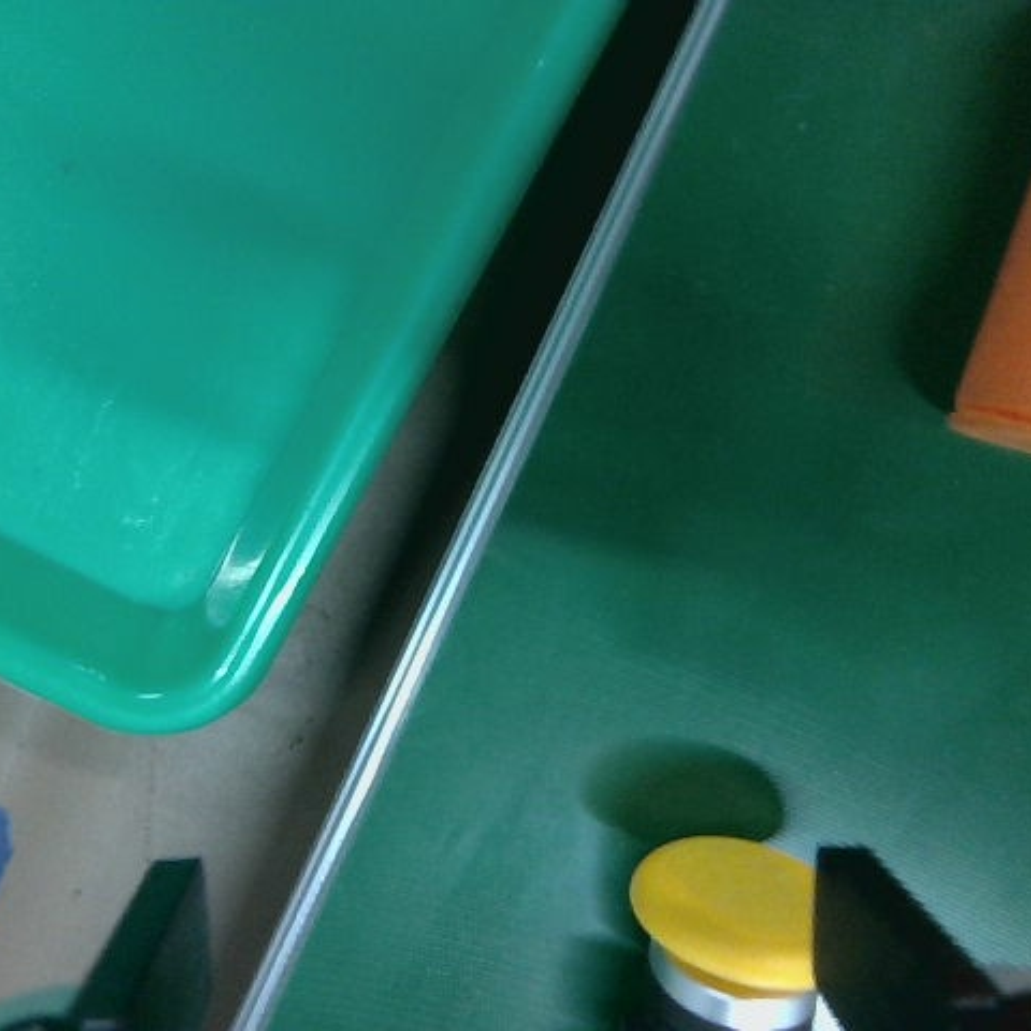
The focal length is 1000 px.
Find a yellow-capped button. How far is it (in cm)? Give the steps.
Location: (722, 903)
Opposite edges: (721, 838), (721, 986)
Span in the image = 986 − 838 = 148 px
True span ≈ 2.8 cm
Distance = focal length × true span ÷ span in the image = 1000 × 2.8 ÷ 148 = 18.9 cm
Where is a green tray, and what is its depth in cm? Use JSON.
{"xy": [108, 278], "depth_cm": 22.4}
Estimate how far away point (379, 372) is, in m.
0.21
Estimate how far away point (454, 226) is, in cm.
20.2
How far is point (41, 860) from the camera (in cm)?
25.2
